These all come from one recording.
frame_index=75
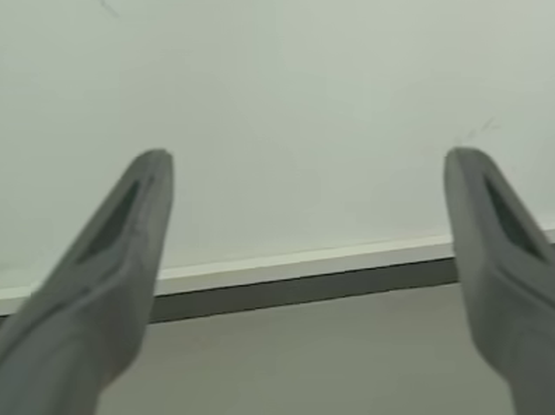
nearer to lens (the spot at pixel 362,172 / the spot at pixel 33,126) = the spot at pixel 33,126
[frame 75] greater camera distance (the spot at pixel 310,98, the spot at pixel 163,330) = the spot at pixel 163,330
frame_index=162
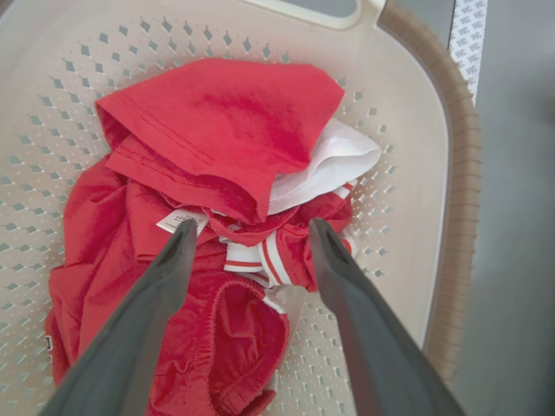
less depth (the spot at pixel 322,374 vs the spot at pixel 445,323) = the spot at pixel 445,323
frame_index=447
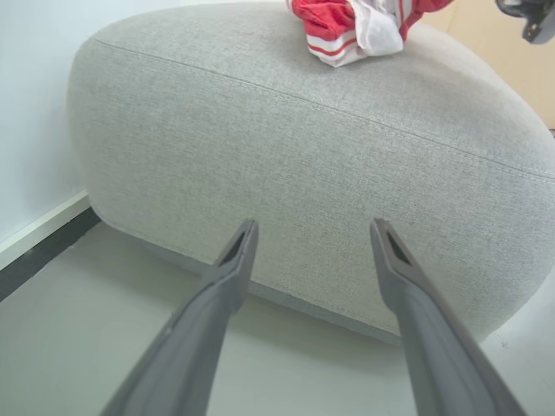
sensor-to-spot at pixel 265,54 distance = 10.5 in
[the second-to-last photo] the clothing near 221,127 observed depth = 6.4 in
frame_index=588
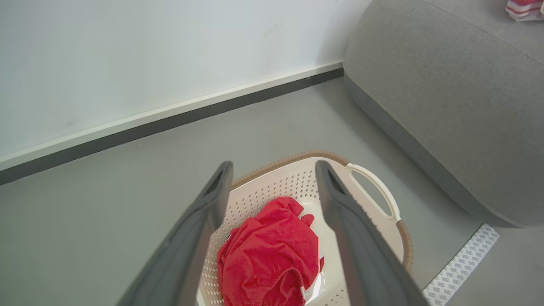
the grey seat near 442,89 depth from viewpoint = 14.5 in
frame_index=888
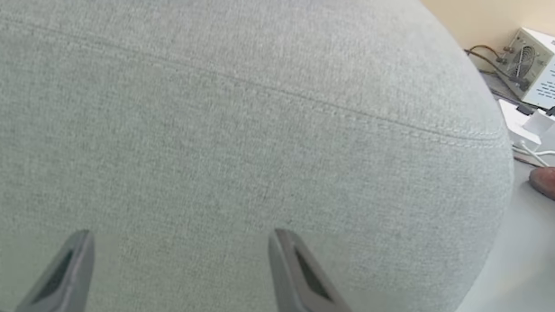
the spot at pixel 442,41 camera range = 13.8 in
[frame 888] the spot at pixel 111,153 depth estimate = 9.3 in
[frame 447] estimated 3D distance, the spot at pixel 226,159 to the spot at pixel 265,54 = 4.1 in
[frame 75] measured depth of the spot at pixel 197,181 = 25.8 in
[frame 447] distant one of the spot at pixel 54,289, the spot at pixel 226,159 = the spot at pixel 54,289
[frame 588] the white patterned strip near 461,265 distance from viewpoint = 15.7 in
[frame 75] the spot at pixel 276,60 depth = 23.7 in
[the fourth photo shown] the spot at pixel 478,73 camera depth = 12.7 in
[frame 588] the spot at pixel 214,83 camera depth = 20.3 in
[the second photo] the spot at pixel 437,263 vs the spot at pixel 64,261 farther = the spot at pixel 64,261
